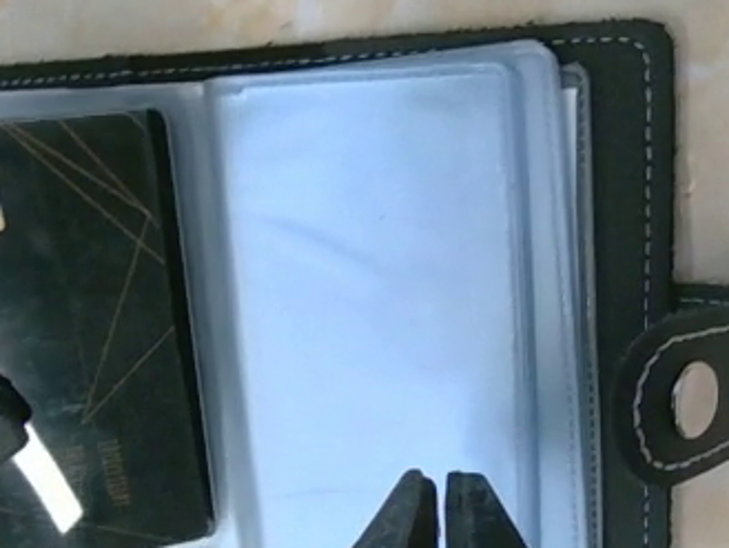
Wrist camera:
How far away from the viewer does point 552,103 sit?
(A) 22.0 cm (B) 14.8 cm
B
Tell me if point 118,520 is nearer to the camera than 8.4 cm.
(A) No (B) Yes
A
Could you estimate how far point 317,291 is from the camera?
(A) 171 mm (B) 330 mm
A
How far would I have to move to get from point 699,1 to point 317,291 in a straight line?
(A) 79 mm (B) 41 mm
A
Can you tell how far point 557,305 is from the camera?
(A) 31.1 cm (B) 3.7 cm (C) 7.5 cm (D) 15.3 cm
D
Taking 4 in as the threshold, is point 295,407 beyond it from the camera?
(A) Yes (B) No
A
